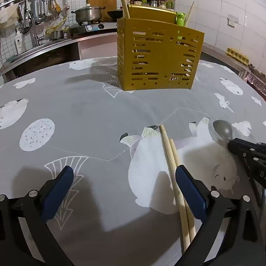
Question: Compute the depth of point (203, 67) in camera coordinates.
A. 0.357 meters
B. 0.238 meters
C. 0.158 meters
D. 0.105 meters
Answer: A.

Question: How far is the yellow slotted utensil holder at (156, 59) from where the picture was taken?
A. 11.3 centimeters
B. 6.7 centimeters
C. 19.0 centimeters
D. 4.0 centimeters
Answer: C.

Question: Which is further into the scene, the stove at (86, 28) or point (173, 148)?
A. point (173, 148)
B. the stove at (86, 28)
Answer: B.

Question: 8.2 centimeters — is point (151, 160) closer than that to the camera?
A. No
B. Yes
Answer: A.

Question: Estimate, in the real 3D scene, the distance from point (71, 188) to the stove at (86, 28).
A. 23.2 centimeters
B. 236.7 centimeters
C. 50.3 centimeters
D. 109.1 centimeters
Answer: D.

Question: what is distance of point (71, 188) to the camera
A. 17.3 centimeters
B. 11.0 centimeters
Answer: B.

